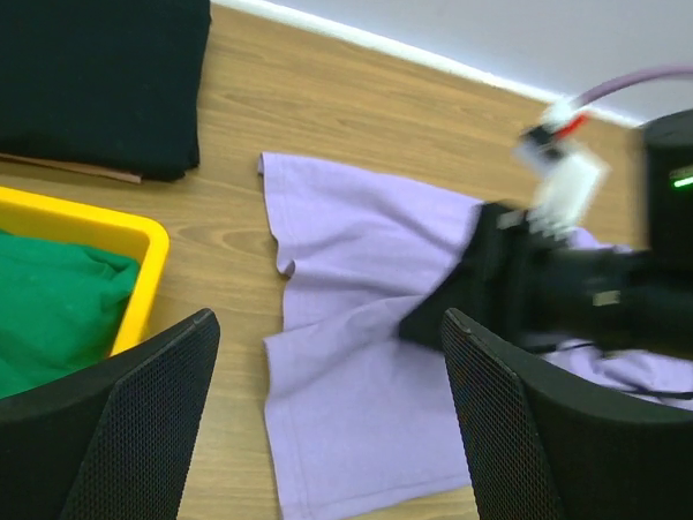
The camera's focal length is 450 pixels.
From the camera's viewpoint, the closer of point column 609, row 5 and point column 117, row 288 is point column 117, row 288.
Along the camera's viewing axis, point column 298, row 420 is 32.9 cm out.
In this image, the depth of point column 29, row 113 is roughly 33.3 cm.
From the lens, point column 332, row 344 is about 34.7 cm away.
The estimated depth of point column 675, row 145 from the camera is 20.2 cm.
